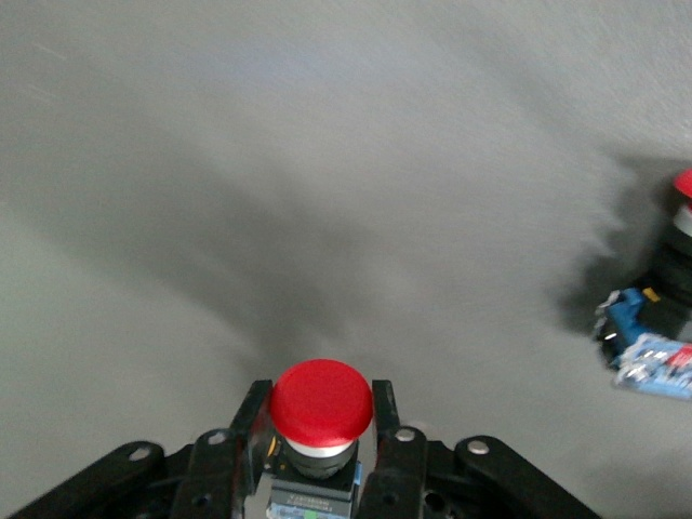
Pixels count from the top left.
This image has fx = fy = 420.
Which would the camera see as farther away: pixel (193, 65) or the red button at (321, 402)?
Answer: pixel (193, 65)
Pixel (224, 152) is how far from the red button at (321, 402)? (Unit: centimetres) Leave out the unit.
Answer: 10.7
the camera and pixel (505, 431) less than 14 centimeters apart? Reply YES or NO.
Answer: NO
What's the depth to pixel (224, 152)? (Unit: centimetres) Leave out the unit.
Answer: 17.2
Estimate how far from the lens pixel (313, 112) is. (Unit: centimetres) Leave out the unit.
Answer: 15.8
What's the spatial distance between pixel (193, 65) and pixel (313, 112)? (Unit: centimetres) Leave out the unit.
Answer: 4.9
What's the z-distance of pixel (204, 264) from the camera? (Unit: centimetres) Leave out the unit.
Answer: 19.9
